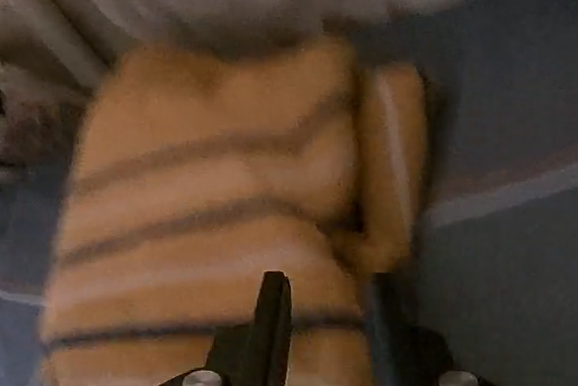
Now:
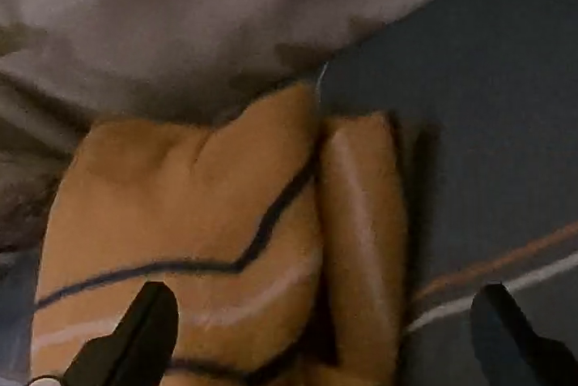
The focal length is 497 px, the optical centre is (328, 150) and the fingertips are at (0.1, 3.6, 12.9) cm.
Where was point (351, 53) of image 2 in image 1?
[385, 30]
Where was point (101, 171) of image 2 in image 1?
[155, 82]
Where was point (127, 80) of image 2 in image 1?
[176, 21]
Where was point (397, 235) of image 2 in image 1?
[419, 152]
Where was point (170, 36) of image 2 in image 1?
out of view
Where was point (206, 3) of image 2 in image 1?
out of view
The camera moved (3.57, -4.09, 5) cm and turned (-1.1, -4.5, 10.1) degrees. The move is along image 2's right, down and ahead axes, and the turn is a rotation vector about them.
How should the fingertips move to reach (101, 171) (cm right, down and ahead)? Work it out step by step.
In image 1: (155, 82)
Lens distortion: too large to triangulate
Depth: about 26.0 cm
Right of the camera: about -12.9 cm
Down from the camera: about 1.2 cm
From the fingertips = (right, down, depth) - fingertips = (-12.9, 1.2, 26.0) - (0.1, 3.6, 12.9) = (-13.0, -2.4, 13.1) cm
If I closed now, would that point be between the fingertips? no
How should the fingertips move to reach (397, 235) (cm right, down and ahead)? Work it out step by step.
In image 1: (419, 152)
Lens distortion: small
Without the rotation = (419, 152) rotated by (1.1, 4.5, -10.1) degrees = (458, 123)
Shift in y = 123 - 235 = -112 px
Pixels from centre = 123 - 150 = -27 px
Depth = (focal length * move down - pixels from centre * move ahead) / shift = (497 * (-4.09) - (-27) * 5) / (-112) = (-2032.73 - (-135)) / (-112) = -1897.73 / (-112) = 16.9 cm
Right of the camera = (x - centre x) * depth / focal length = (397 - 328) * 16.9 / 497 = 2.3 cm
Down from the camera = (y - centre y) * depth / focal length = (235 - 150) * 16.9 / 497 = 2.9 cm
From the fingertips = (right, down, depth) - fingertips = (2.3, 2.9, 16.9) - (0.1, 3.6, 12.9) = (2.2, -0.7, 4.0) cm
If I closed now, would that point be between the fingertips? no
